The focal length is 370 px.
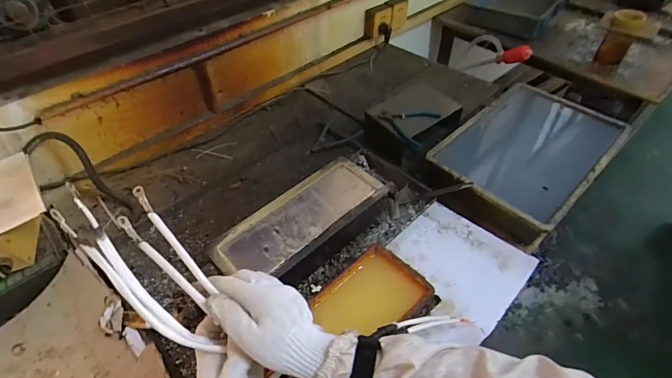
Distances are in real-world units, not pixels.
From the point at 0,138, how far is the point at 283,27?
72.0cm

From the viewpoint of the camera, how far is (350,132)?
40.95 inches

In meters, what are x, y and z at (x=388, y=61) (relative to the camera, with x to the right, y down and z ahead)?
(0.182, -0.445, 1.301)

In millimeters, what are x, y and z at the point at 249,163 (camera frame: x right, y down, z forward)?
(-216, -64, 928)

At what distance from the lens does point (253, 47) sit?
1044 mm

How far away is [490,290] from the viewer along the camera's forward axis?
2.308 ft

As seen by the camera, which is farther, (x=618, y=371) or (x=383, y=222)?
(x=618, y=371)

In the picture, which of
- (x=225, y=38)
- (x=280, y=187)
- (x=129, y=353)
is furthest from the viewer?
(x=225, y=38)

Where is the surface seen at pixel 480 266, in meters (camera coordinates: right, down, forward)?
(0.286, 0.154, 0.734)

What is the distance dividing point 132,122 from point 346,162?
55.2 centimetres

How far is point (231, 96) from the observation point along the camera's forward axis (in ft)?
3.50

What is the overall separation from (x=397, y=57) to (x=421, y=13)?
1.093ft

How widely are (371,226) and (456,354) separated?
1.456 ft

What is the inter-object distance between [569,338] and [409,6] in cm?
141.8

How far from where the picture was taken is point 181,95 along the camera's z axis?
3.179ft

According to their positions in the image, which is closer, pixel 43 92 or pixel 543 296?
pixel 43 92

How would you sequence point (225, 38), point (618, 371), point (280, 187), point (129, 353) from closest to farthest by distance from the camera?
point (129, 353) < point (280, 187) < point (225, 38) < point (618, 371)

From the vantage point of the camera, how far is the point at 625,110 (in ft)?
4.16

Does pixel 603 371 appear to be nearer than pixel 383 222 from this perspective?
No

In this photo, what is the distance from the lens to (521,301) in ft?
5.42

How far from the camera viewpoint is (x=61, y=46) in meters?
0.74

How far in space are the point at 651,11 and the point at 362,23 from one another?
3.580 ft

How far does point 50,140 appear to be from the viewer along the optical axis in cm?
81.7
